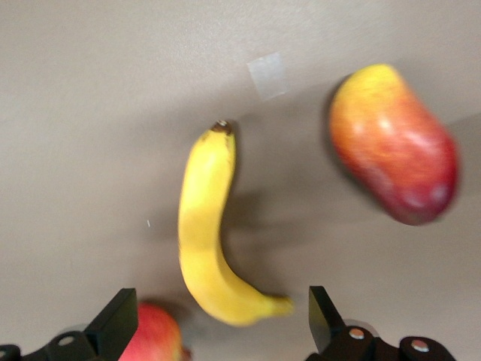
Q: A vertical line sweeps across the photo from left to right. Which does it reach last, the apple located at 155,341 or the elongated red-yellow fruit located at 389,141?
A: the elongated red-yellow fruit
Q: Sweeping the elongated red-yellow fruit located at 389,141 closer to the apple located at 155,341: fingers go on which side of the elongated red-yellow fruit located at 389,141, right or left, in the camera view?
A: right
